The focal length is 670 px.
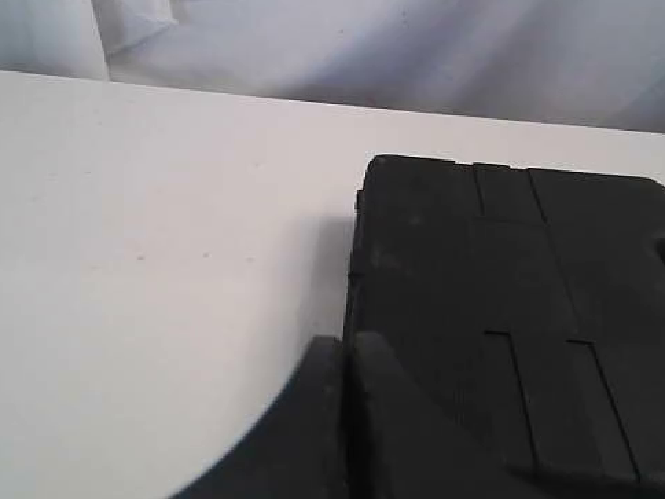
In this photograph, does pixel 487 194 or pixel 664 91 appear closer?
pixel 487 194

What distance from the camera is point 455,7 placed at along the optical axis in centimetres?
80.8

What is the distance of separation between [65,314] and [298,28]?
0.529 m

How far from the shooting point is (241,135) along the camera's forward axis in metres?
0.620

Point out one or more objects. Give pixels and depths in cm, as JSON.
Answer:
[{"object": "case", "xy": [550, 329], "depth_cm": 31.8}]

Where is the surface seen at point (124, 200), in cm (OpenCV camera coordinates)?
(-15.7, -3.8, 51.4)

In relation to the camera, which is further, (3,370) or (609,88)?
(609,88)

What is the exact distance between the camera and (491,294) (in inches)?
13.26

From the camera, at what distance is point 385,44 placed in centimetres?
82.9

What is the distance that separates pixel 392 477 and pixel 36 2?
2.715 feet

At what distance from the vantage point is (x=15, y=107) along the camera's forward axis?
0.638 m

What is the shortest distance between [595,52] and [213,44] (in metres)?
0.479

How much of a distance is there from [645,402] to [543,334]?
0.166 ft

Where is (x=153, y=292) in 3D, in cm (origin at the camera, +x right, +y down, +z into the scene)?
(-11.2, 2.7, 42.6)

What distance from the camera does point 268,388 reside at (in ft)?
1.200

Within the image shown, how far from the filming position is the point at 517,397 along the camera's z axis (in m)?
0.281

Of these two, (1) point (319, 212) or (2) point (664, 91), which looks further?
(2) point (664, 91)

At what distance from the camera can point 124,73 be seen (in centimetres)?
86.9
